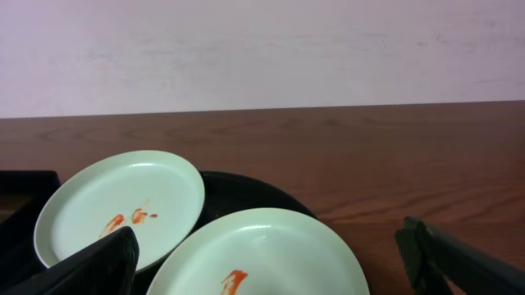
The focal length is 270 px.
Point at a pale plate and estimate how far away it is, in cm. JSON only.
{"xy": [148, 180], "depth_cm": 35.7}
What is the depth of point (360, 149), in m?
0.443
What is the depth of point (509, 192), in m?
0.338
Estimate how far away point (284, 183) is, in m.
0.381
